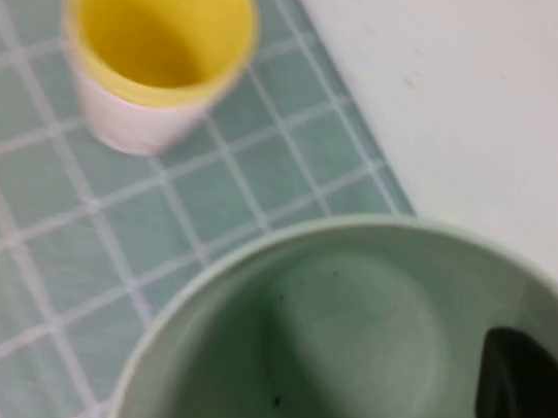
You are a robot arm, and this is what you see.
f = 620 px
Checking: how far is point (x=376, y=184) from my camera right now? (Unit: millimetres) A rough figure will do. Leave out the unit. 395
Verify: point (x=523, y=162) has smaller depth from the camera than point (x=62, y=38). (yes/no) Yes
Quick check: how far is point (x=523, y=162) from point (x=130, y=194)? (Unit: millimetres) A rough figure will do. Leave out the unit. 205
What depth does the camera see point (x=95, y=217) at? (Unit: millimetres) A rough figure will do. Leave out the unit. 333
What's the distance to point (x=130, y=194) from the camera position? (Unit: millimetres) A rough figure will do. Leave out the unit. 343
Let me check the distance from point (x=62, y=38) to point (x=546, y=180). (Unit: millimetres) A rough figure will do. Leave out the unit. 269
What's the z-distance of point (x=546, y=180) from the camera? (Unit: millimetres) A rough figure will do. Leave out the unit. 298
